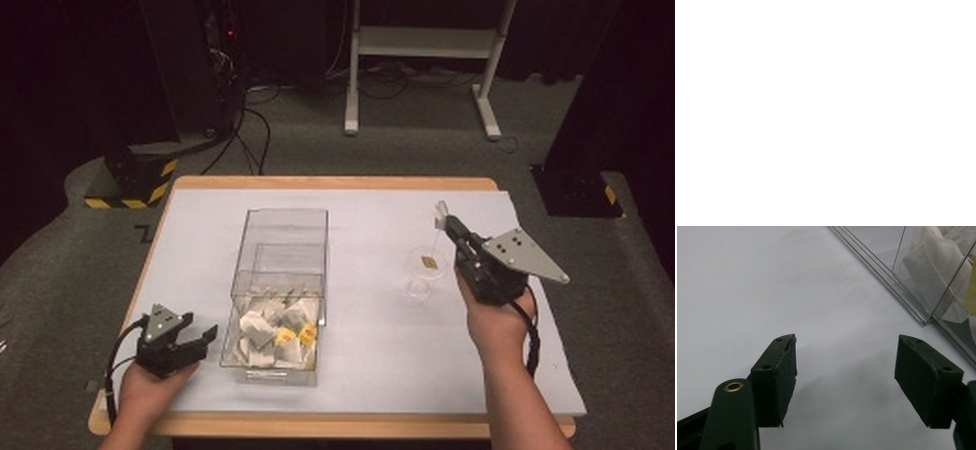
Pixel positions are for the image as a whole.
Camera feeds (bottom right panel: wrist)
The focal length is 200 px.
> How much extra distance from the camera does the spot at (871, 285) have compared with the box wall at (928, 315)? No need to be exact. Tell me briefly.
Roughly 1 inch.
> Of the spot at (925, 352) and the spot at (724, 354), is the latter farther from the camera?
yes
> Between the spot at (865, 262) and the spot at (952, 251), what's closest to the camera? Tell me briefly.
Should be the spot at (952, 251).
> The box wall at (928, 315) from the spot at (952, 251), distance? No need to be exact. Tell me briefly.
Close to 2 inches.
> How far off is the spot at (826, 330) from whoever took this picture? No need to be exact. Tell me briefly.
Roughly 6 inches from the viewpoint.
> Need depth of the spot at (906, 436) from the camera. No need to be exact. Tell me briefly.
Maybe 4 inches.
